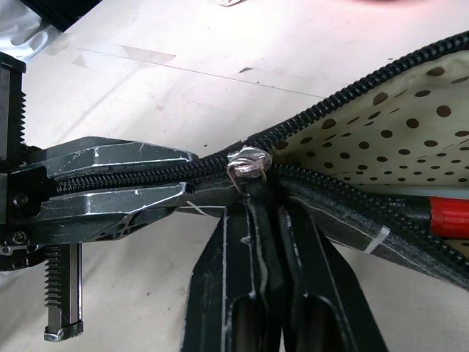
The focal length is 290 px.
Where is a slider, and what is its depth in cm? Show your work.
Pixel: (248, 159)
Opposite edges: (230, 178), (268, 153)
Span in the image = √((268 - 230)² + (178 - 153)²) = 45 px
Real span ≈ 1.2 cm
Distance from the camera = focal length · real span / span in the image = 290 · 1.2 / 45 = 7.7 cm
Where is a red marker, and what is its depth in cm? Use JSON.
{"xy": [448, 218], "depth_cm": 10.7}
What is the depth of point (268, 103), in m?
0.25
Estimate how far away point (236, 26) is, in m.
0.33
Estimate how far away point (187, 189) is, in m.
0.08
